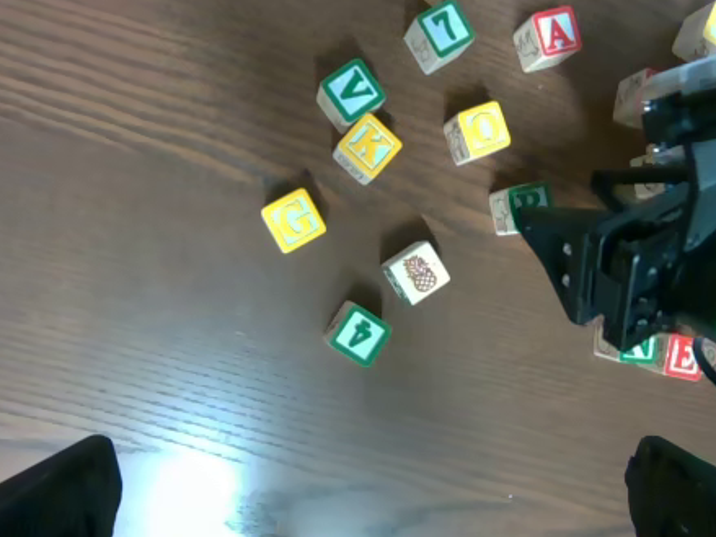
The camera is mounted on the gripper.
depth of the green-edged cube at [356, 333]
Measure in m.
I'd estimate 0.327 metres.
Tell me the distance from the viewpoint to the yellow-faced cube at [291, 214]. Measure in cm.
Close to 31.7 centimetres.
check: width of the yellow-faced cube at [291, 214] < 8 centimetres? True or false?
true
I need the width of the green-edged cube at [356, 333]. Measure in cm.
3.6 centimetres or so.
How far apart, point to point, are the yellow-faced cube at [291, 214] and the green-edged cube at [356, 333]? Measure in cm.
It's about 8.2 centimetres.
